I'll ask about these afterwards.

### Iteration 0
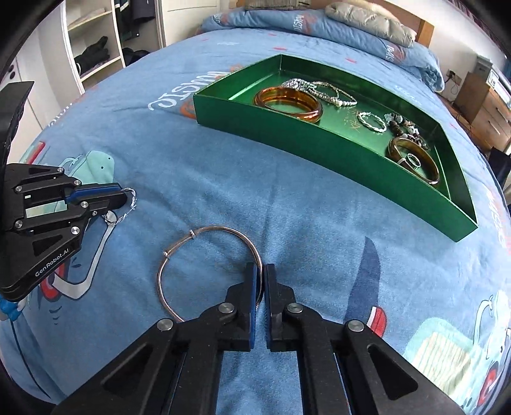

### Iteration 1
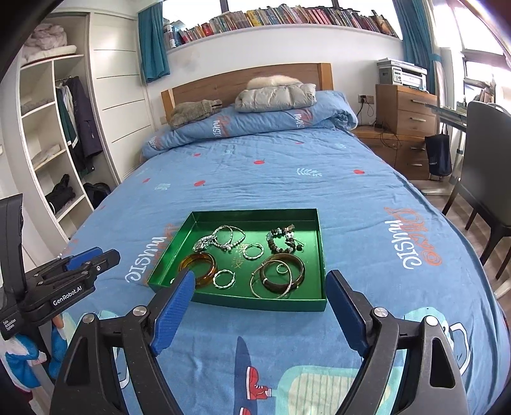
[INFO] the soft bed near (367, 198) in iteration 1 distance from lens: 0.47 metres
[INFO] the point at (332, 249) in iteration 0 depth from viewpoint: 0.12 metres
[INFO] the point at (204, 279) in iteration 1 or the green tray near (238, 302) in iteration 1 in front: the green tray near (238, 302) in iteration 1
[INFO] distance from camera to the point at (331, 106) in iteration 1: 1.10 metres
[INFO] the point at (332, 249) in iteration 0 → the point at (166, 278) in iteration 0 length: 0.11 metres
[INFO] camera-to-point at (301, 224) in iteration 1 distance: 0.42 metres
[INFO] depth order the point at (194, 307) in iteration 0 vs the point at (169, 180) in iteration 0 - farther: the point at (169, 180) in iteration 0
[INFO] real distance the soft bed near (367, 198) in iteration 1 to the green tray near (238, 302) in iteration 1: 0.42 metres
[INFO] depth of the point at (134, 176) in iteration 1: 0.95 metres
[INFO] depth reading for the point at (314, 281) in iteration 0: 0.11 metres
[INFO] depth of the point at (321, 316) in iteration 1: 0.25 metres
